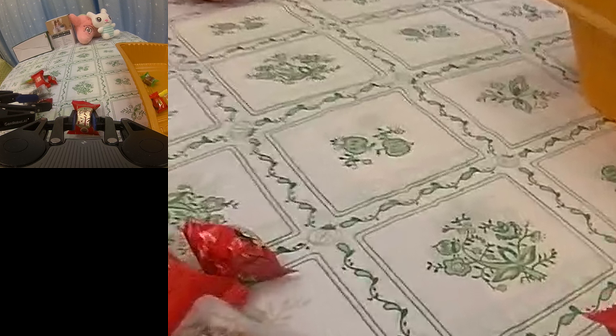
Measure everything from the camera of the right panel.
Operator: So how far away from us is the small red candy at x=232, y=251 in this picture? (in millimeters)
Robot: 212 millimeters
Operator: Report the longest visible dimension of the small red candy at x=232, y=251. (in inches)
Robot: 1.6 inches
